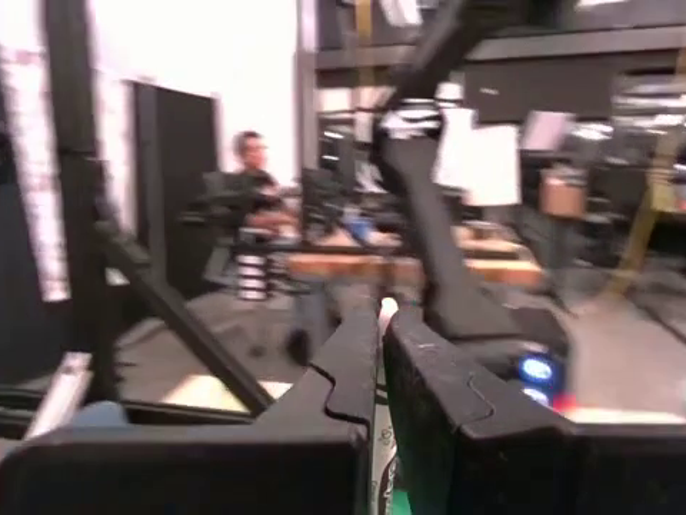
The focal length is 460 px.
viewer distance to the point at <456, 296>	0.41 metres
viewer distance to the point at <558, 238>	3.79 metres
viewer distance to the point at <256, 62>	3.77 metres
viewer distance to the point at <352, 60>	3.87 metres
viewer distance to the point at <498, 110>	3.59 metres
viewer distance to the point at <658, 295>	3.76 metres
